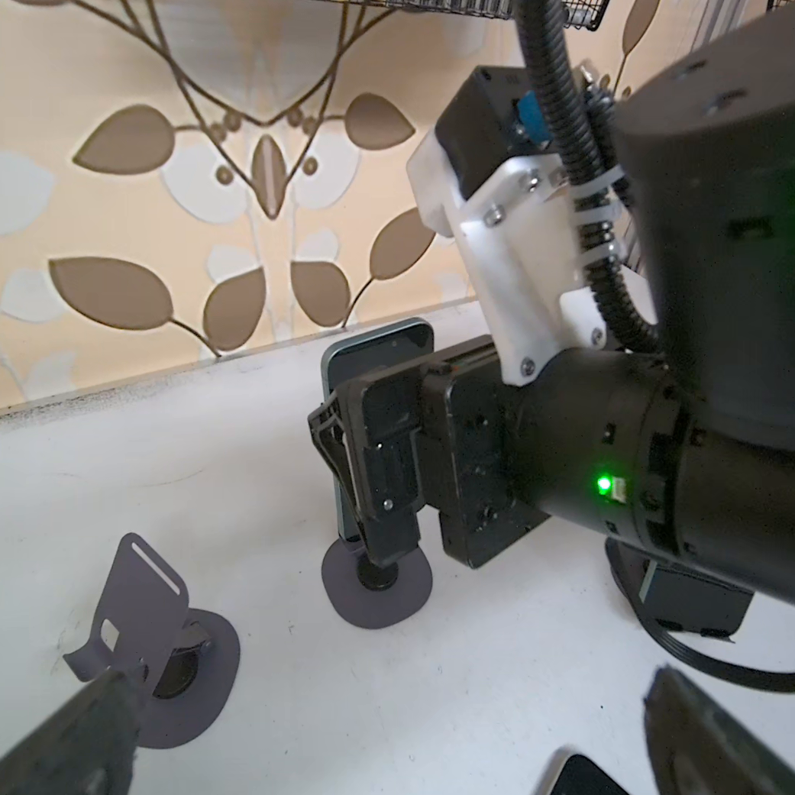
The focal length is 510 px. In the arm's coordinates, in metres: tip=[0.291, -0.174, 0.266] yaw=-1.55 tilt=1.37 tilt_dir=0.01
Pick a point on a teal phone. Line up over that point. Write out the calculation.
Teal phone: at (377, 351)
Where the gripper would land: below the image
Gap right in the image ~ -0.002 m
Gap up in the image ~ 0.199 m
Image right, in the arm's axes = (cos(yaw), sin(yaw)) = (cos(-1.55), sin(-1.55)) = (0.021, -1.000)
Image up, in the arm's axes = (-sin(yaw), cos(yaw)) = (1.000, 0.021)
Move = gap right * image right + gap up * image up = -0.002 * (0.021, -1.000) + 0.199 * (1.000, 0.021) = (0.199, 0.006) m
Target = tip + move = (0.291, -0.174) + (0.199, 0.006) = (0.490, -0.168) m
Length of the move = sqrt(0.199**2 + 0.006**2) = 0.199 m
Lined up before moving (within 0.02 m)? 0.199 >= 0.02, so no
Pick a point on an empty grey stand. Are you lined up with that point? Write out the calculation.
Empty grey stand: at (146, 624)
Where the gripper would land: below the image
Gap right in the image ~ -0.119 m
Gap up in the image ~ 0.107 m
Image right, in the arm's axes = (cos(yaw), sin(yaw)) = (cos(-1.55), sin(-1.55)) = (0.021, -1.000)
Image up, in the arm's axes = (-sin(yaw), cos(yaw)) = (1.000, 0.021)
Move = gap right * image right + gap up * image up = -0.119 * (0.021, -1.000) + 0.107 * (1.000, 0.021) = (0.105, 0.121) m
Target = tip + move = (0.291, -0.174) + (0.105, 0.121) = (0.396, -0.053) m
Length of the move = sqrt(0.105**2 + 0.121**2) = 0.160 m
Lined up (within 0.02 m)? 0.160 >= 0.02, so no
